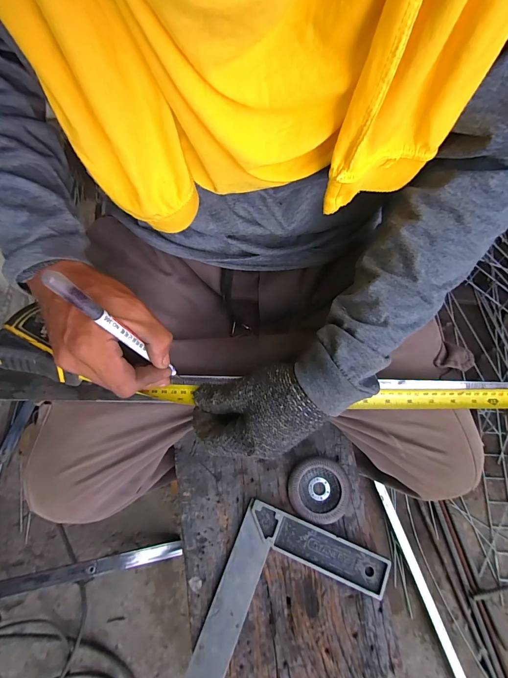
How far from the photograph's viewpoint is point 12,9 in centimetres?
13.6

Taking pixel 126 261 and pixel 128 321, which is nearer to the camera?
pixel 128 321

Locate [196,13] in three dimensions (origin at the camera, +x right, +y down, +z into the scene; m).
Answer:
(-0.023, -0.131, 0.125)

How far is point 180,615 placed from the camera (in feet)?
2.313

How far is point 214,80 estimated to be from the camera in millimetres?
166

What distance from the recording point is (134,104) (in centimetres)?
18.5

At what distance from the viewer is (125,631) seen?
70.9cm

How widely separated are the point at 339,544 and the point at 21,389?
41.6 centimetres

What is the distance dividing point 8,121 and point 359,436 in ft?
1.526

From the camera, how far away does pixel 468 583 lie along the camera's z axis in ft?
2.360

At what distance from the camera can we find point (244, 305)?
388 millimetres

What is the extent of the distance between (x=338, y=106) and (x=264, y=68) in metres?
0.048

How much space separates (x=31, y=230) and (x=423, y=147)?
0.300 meters

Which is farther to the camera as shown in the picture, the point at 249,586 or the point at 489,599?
the point at 489,599

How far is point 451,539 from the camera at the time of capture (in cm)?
74.7

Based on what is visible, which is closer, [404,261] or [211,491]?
[404,261]

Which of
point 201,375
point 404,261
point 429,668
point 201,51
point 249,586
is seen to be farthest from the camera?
point 429,668

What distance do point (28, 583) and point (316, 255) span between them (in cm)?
86.2

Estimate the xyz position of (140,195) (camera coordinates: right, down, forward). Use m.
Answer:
(-0.085, -0.107, 0.230)

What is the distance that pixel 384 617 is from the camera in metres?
0.380

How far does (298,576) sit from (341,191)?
0.444m

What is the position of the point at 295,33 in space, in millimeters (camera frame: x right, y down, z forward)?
(22, -160, 162)

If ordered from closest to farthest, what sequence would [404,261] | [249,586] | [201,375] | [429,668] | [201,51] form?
[201,51] → [404,261] → [201,375] → [249,586] → [429,668]
